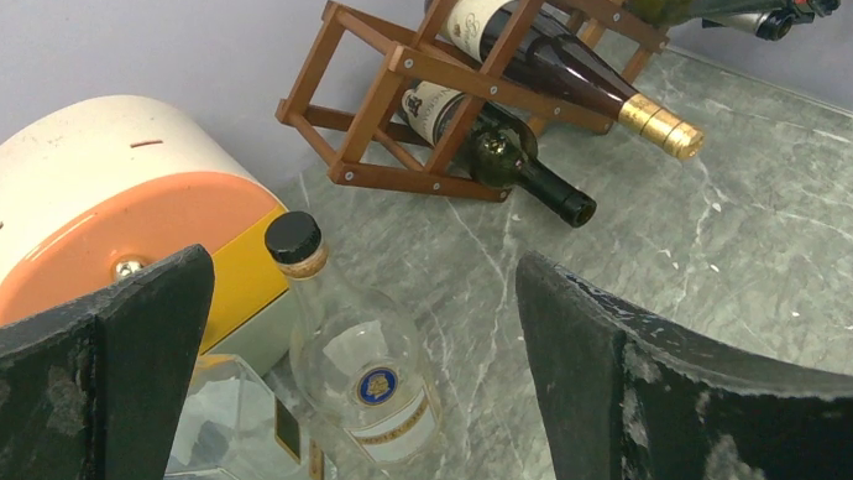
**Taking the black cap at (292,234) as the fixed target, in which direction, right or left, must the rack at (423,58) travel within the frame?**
Left.

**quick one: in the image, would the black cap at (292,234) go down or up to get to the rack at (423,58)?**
Up.

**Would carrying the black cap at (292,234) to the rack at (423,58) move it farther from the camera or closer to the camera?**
Farther.

